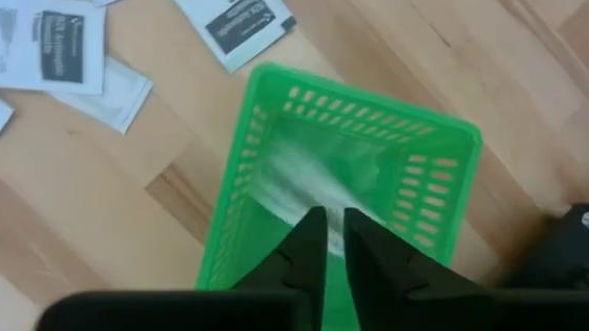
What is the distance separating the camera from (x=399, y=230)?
0.20 metres

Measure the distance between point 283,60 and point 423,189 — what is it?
0.360ft

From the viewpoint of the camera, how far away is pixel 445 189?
0.559ft

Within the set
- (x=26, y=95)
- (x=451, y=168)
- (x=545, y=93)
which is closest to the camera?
(x=451, y=168)

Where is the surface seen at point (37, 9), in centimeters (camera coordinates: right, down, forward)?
(-14.0, -8.5, 19.2)

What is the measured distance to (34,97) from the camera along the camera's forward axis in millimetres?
194

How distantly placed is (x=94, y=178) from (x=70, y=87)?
0.05 m

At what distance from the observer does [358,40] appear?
205 mm

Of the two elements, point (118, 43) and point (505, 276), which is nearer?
point (118, 43)

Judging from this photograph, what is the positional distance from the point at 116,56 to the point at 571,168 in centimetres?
29.6

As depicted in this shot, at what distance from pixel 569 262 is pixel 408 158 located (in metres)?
0.12

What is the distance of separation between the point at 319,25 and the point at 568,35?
0.542 ft

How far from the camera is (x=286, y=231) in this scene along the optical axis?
0.688ft

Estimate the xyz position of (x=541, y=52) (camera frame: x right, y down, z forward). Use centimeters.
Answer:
(16.1, -7.4, 21.3)

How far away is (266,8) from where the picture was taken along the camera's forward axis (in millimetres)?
199

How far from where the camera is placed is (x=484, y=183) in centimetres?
21.7

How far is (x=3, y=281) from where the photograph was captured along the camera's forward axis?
7.98 inches

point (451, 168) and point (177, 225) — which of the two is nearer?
point (451, 168)

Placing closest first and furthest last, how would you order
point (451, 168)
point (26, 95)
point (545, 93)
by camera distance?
point (451, 168) < point (26, 95) < point (545, 93)

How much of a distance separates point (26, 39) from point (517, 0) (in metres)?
0.29

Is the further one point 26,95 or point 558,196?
point 558,196

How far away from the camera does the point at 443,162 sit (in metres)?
0.17

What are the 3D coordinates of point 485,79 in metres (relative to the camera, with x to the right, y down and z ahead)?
(0.122, -0.055, 0.212)
